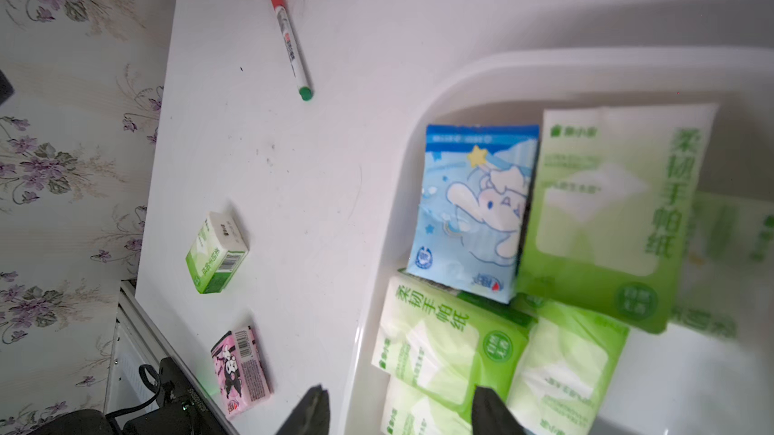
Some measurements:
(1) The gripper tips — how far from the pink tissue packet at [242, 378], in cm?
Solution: 26 centimetres.
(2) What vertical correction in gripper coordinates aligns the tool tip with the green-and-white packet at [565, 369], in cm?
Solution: 3 centimetres down.
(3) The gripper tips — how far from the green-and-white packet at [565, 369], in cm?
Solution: 9 centimetres.
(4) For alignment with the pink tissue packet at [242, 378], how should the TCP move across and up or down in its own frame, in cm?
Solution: 15 centimetres left / 16 centimetres down.
